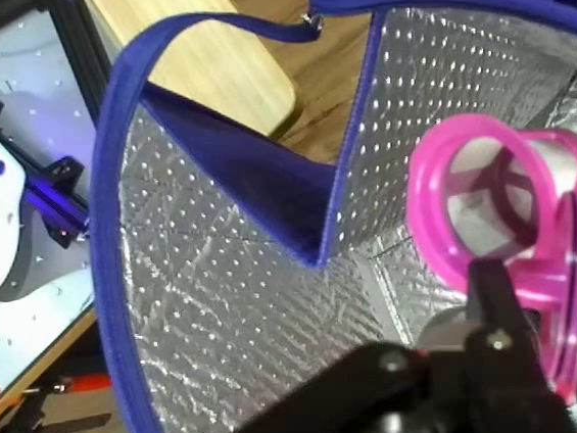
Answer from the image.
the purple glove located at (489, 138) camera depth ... not in view
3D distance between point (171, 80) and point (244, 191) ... 37.8 centimeters
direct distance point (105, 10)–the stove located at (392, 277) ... not found
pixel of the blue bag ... (206, 284)
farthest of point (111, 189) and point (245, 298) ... point (245, 298)
